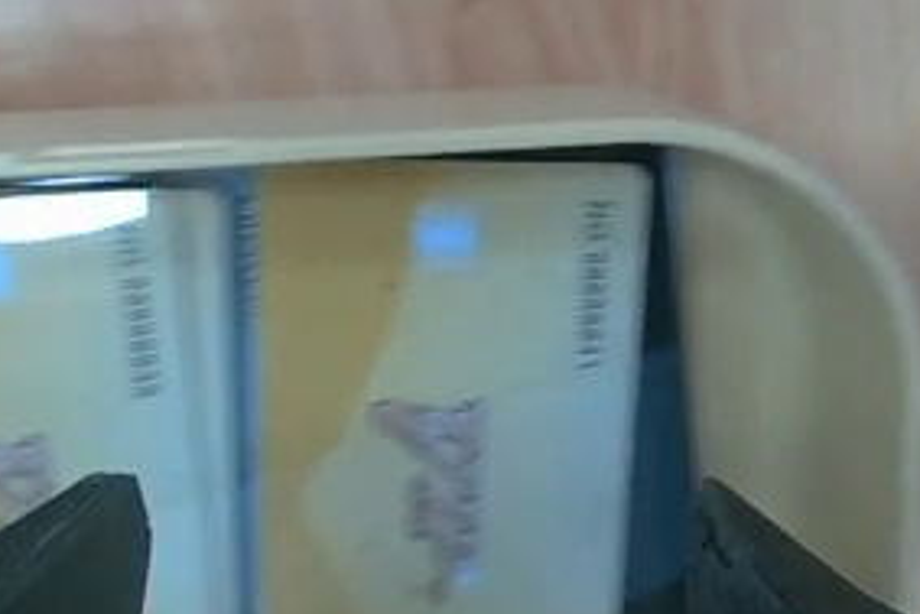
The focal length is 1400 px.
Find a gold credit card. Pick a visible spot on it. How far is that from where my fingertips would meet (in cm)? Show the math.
Where the fingertips would meet: at (400, 511), depth ≈ 14.9 cm
Gold credit card: at (443, 268), depth ≈ 19.3 cm
Ahead = object depth - fingertip depth = 19.3 - 14.9 = 4.4 cm
Right of the fingertips ≈ 0.4 cm
Down from the fingertips ≈ -2.8 cm
Straight-line distance = √(ahead² + right² + down²) = √(4.4² + 0.4² + (-2.8)²) = 5.2 cm
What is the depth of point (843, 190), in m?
0.210
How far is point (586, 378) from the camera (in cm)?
20.0
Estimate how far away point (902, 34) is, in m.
0.204
